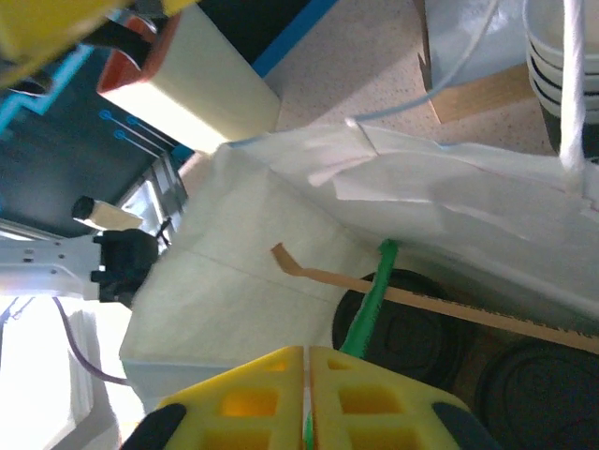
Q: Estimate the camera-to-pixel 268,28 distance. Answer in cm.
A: 63.6 centimeters
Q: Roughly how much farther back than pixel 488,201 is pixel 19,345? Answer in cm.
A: 62.3 centimeters
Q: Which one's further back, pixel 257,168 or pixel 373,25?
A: pixel 373,25
